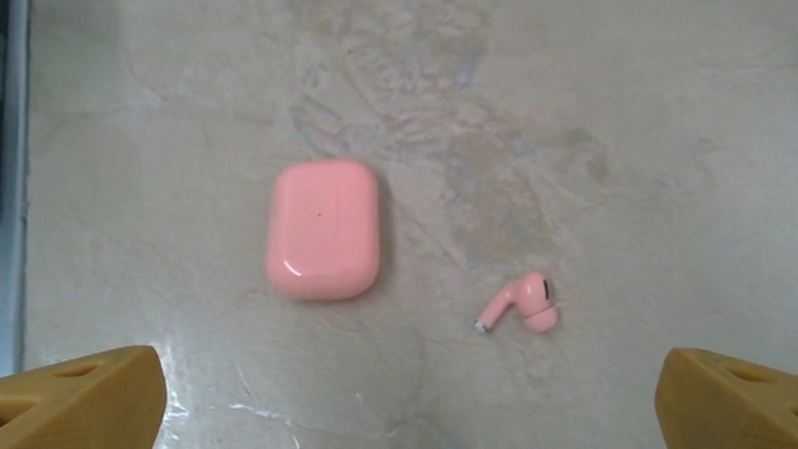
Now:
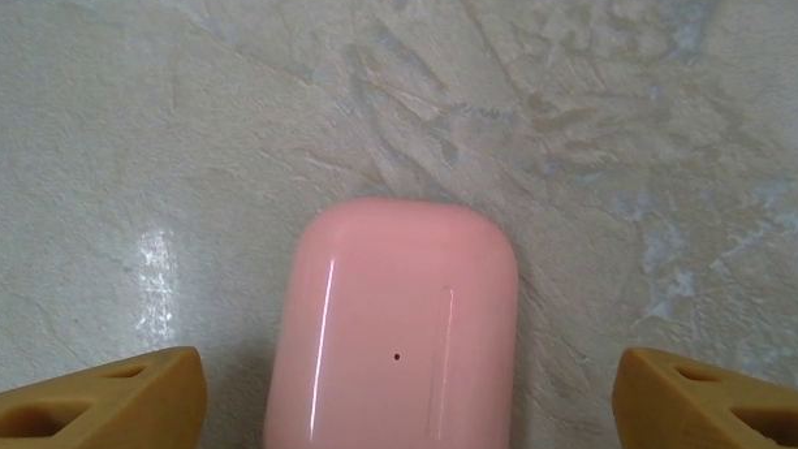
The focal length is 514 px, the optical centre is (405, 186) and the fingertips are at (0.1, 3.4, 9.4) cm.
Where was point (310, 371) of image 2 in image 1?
[281, 227]
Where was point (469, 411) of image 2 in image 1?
[355, 235]
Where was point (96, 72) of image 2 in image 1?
[166, 137]
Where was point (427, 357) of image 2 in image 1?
[333, 214]
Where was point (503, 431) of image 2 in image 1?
[373, 245]
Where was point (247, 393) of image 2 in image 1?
[255, 263]
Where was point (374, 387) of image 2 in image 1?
[310, 227]
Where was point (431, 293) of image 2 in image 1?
[333, 190]
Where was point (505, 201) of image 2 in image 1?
[376, 163]
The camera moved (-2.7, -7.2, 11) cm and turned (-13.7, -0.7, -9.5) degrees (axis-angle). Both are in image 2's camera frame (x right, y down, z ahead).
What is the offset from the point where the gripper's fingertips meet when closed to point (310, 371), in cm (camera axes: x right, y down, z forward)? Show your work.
Same point in image 1: (281, 227)
Lens distortion: small
With the camera's turn undone = (281, 227) rotated by (13.7, 0.7, 9.5) degrees = (291, 83)
Parallax in y = 83 − 371 = -288 px
Pixels from centre = 83 − 186 = -103 px
Depth = (focal length × move down − pixels from centre × move ahead) / parallax = (514 × (-7.2) − (-103) × 11) / (-288) = (-3700.8 − (-1133)) / (-288) = -2567.8 / (-288) = 8.9 cm
Right of the camera = (x − centre x) × depth / focal length = (310 − 405) × 8.9 / 514 = -1.6 cm
Down from the camera = (y − centre y) × depth / focal length = (371 − 186) × 8.9 / 514 = 3.2 cm
From the fingertips = (right, down, depth) − fingertips = (-1.6, 3.2, 8.9) − (0.1, 3.4, 9.4) = (-1.7, -0.2, -0.5) cm
Between the fingers? yes
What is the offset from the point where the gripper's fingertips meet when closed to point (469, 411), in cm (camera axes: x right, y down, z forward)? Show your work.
Same point in image 1: (355, 235)
Lens distortion: small
With the camera's turn undone = (355, 235) rotated by (13.7, 0.7, 9.5) degrees = (364, 103)
Parallax in y = 103 − 411 = -308 px
Pixels from centre = 103 − 186 = -83 px
Depth = (focal length × move down − pixels from centre × move ahead) / parallax = (514 × (-7.2) − (-83) × 11) / (-308) = (-3700.8 − (-913)) / (-308) = -2787.8 / (-308) = 9.1 cm
Right of the camera = (x − centre x) × depth / focal length = (469 − 405) × 9.1 / 514 = 1.1 cm
Down from the camera = (y − centre y) × depth / focal length = (411 − 186) × 9.1 / 514 = 4.0 cm
From the fingertips = (right, down, depth) − fingertips = (1.1, 4.0, 9.1) − (0.1, 3.4, 9.4) = (1.0, 0.6, -0.3) cm
Between the fingers? yes
